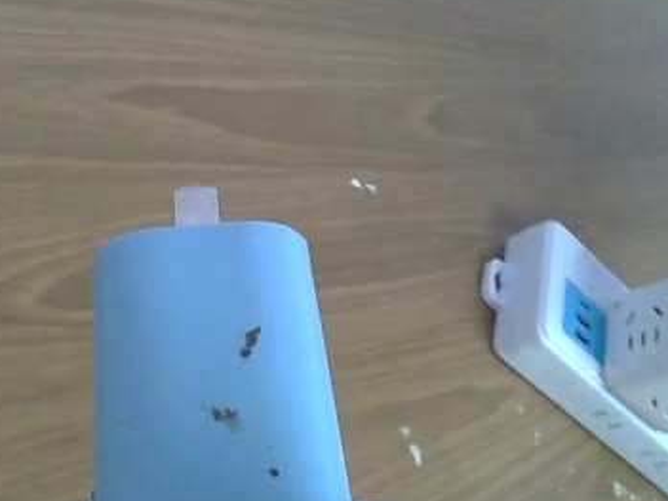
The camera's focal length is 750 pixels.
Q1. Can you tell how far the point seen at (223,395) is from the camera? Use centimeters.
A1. 7.9 cm.

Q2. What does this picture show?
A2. A wood-grain surface with a smooth blue object marked by dark spots at the lower left and a white power strip at the right edge.

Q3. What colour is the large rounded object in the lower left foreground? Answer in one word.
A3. Blue

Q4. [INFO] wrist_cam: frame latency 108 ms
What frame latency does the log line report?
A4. The log reports a frame latency of 108 ms.

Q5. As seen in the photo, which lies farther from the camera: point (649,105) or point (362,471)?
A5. Point (649,105).

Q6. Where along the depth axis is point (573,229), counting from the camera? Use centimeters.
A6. 48.1 cm.

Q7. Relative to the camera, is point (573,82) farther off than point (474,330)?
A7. Yes.

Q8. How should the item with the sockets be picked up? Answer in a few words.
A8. By its casing, away from the sockets.

